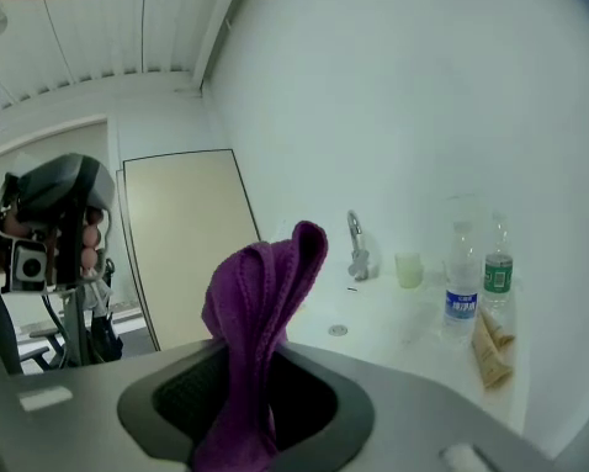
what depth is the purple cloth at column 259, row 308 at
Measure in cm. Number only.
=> 9.1
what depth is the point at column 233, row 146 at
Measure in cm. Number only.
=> 143.1
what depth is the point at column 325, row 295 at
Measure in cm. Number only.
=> 76.2
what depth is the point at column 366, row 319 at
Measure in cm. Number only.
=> 60.2
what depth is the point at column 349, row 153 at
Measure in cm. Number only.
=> 71.3
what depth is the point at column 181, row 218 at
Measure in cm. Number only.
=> 112.8
